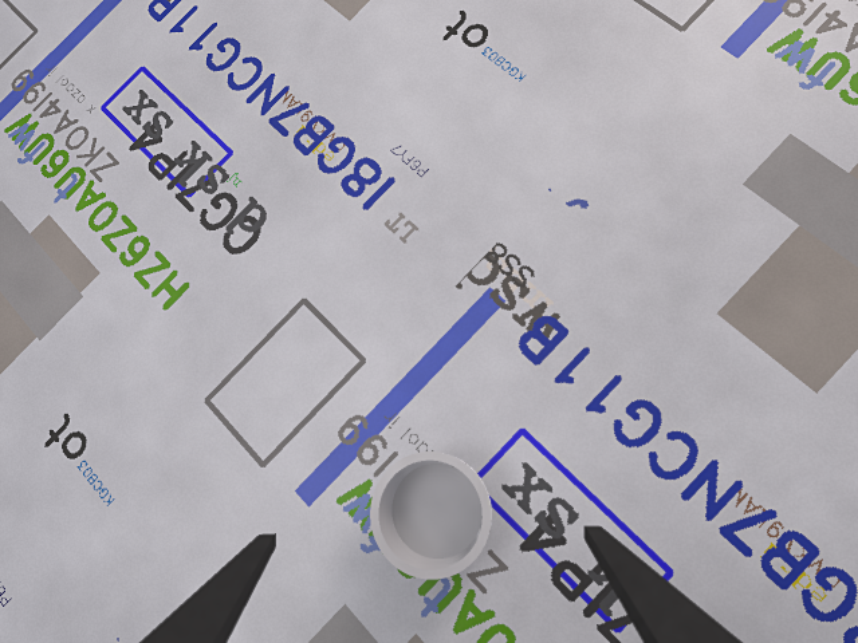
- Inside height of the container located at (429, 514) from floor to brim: 14 mm
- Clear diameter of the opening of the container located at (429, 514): 32 mm
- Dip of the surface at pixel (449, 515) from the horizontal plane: 0°
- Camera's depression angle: 75°
